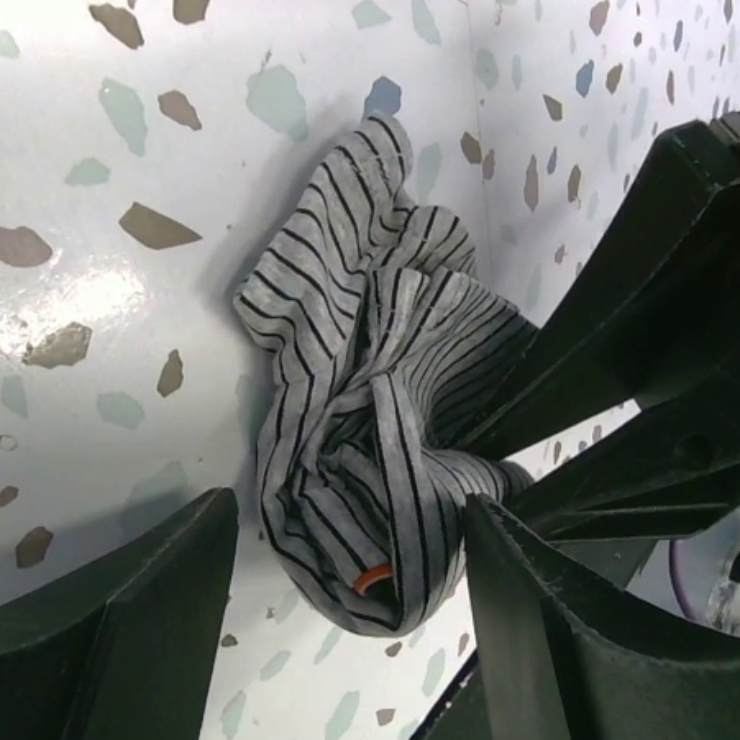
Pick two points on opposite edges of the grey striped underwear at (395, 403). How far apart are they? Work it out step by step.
Actual span ≈ 12.4 cm
Edge pixels: (361, 123), (422, 620)
Apparent span = √((422 - 361)² + (620 - 123)²) = 501 px
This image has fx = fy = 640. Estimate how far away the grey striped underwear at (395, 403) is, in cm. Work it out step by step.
Depth = focal length × actual span / apparent span = 640 × 12.4 / 501 = 15.8 cm
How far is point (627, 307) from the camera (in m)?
0.157
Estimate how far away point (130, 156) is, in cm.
12.3
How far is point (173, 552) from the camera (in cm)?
10.1
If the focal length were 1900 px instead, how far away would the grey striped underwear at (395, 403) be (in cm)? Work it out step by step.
Depth = focal length × actual span / apparent span = 1900 × 12.4 / 501 = 47.0 cm
